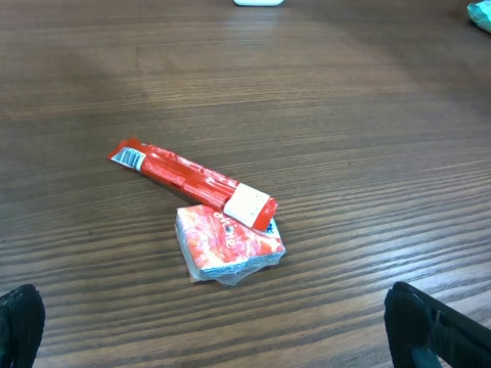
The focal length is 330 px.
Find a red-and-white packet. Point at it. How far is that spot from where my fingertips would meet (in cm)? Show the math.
Where the fingertips would meet: pixel (212, 302), depth ≈ 9.5 cm
Red-and-white packet: pixel (231, 197), depth ≈ 25.1 cm
Ahead = object depth − fingertip depth = 25.1 − 9.5 = 15.6 cm
Right of the fingertips ≈ 1.3 cm
Down from the fingertips ≈ -2.4 cm
Straight-line distance = √(ahead² + right² + down²) = √(15.6² + 1.3² + (-2.4)²) = 15.8 cm
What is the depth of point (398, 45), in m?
0.492
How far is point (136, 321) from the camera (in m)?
0.228
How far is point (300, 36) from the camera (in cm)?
45.8
